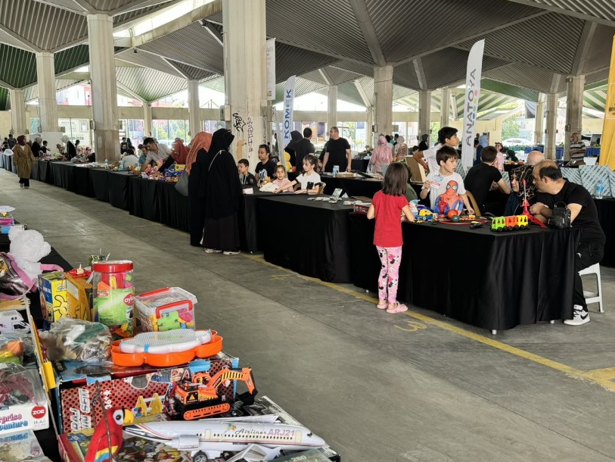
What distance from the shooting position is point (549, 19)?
2006 centimetres

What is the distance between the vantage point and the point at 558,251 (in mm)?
4593

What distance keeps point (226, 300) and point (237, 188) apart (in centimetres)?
225

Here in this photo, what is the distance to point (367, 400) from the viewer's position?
11.1ft

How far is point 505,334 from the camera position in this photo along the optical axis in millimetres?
4526

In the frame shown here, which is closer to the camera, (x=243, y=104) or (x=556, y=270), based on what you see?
(x=556, y=270)

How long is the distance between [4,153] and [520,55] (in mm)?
21401

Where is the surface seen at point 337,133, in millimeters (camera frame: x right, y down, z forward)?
(580, -1875, 12096)

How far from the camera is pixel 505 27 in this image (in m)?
20.4

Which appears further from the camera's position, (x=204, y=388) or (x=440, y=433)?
(x=440, y=433)

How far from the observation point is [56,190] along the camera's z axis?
16.7 metres

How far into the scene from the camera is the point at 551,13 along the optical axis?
759 inches

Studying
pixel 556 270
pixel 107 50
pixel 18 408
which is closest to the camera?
pixel 18 408

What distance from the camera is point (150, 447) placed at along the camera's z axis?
1.81 meters

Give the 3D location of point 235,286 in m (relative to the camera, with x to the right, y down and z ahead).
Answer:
(-0.69, 0.53, 6.00)

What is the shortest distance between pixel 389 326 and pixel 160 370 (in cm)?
287

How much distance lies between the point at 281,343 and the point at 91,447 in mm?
2652

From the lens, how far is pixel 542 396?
344 centimetres

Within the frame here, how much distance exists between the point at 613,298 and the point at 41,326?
190 inches

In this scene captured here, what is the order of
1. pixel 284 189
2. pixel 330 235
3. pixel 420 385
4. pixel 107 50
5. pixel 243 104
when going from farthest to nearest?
pixel 107 50 > pixel 243 104 > pixel 284 189 > pixel 330 235 > pixel 420 385

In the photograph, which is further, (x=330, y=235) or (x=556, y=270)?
(x=330, y=235)

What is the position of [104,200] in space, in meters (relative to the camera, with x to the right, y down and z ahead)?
(-4.48, -0.68, 13.80)

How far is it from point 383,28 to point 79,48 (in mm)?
17211
